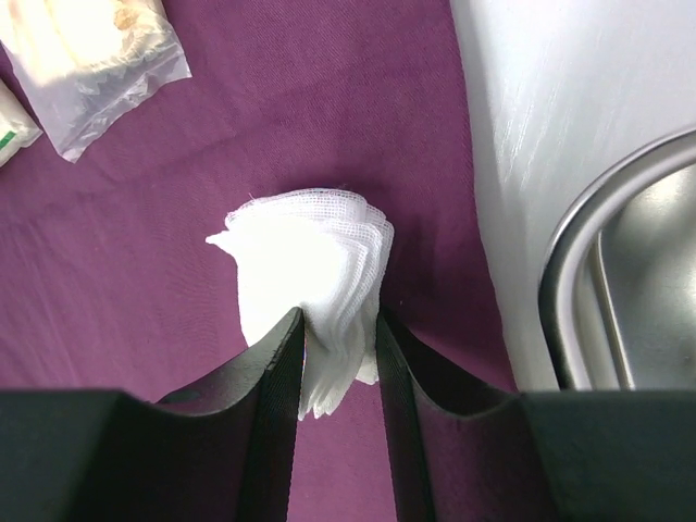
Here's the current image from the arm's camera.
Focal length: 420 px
Along the camera's viewing axis, the surface at (532,227) is 4.5 in out.
In terms of distance to the camera, between the surface at (94,24) and the surface at (326,444) the larger belongs to the surface at (326,444).
The surface at (238,494) lies at roughly 2.5 in from the camera.
The distance separating the surface at (94,24) and the surface at (238,494) is roughly 6.6 in.
